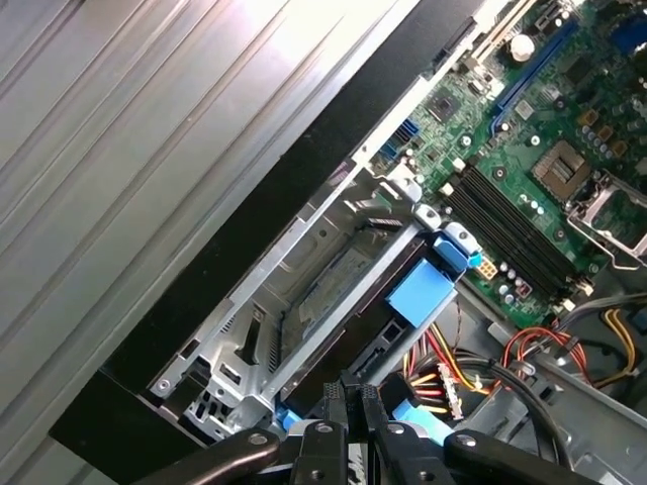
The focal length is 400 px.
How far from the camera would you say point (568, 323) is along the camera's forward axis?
0.33m

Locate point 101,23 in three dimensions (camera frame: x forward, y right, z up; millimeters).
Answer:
(304, -171, 173)

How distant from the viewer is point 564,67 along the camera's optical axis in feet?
1.06

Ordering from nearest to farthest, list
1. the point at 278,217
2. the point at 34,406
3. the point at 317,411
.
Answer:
the point at 278,217 < the point at 317,411 < the point at 34,406

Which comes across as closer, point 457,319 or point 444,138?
point 444,138

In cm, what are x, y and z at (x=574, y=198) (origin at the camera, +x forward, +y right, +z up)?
(33.2, 21.0, 4.1)

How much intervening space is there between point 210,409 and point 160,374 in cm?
2.9

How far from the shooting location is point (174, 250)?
0.33 metres

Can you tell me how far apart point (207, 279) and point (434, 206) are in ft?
0.72

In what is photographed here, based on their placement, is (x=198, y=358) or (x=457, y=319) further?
(x=457, y=319)

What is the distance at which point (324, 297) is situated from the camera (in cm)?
25.6

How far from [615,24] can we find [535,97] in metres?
0.09

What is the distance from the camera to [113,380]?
0.16m

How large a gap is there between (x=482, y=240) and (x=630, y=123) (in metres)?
0.16

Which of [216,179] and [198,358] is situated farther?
[216,179]

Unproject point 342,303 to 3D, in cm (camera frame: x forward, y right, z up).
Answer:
(18.3, 0.8, -2.6)

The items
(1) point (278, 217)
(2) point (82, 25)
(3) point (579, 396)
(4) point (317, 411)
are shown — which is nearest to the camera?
(1) point (278, 217)

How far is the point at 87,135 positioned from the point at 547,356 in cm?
40.8

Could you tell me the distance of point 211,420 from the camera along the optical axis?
0.17 m

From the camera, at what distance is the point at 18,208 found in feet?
1.02

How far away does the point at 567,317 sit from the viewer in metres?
0.34

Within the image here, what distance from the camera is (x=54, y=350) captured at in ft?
1.07

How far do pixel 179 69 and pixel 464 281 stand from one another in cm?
29.1
